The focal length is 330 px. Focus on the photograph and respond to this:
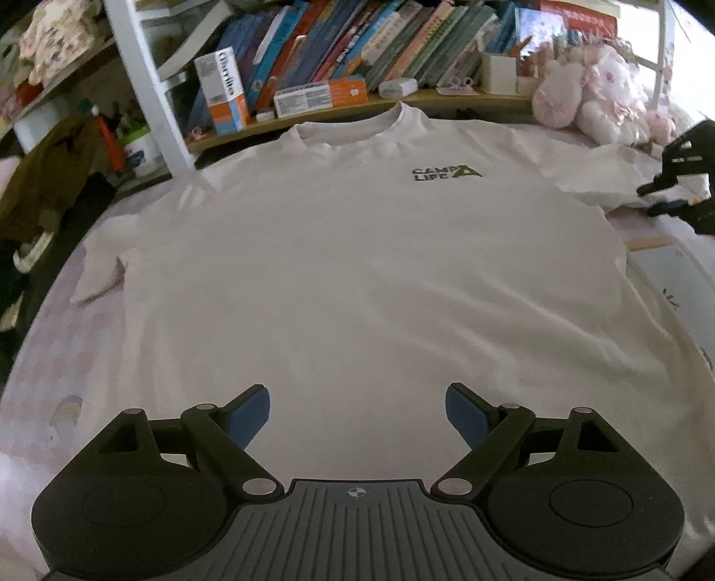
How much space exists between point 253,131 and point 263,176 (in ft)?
0.432

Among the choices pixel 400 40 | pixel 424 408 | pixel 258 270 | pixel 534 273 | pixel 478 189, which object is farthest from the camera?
pixel 400 40

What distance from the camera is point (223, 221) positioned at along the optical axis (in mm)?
341

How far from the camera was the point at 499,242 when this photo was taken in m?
0.255

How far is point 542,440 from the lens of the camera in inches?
3.19

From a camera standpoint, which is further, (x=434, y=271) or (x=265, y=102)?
(x=265, y=102)

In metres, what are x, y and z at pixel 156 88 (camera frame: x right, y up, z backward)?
(-0.305, 0.331, -0.353)

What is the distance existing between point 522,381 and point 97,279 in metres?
0.451

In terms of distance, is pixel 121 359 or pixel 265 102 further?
pixel 265 102

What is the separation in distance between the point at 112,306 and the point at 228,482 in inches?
12.78

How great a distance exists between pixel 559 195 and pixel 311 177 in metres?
0.279

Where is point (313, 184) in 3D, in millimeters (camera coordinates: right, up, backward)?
(-51, 140, -358)

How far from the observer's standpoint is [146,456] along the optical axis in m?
0.062

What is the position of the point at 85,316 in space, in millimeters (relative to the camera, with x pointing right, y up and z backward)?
(-307, -9, -283)

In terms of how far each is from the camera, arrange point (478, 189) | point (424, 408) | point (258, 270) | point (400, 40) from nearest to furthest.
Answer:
point (424, 408), point (258, 270), point (478, 189), point (400, 40)

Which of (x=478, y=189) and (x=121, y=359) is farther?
(x=478, y=189)

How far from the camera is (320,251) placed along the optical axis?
0.278 m

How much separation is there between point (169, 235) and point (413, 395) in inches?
13.13

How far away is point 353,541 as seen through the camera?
0.149 feet

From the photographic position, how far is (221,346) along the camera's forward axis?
22.7 centimetres

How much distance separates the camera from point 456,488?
5.9cm

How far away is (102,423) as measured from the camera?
0.193 metres

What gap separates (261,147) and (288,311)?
1.084 ft
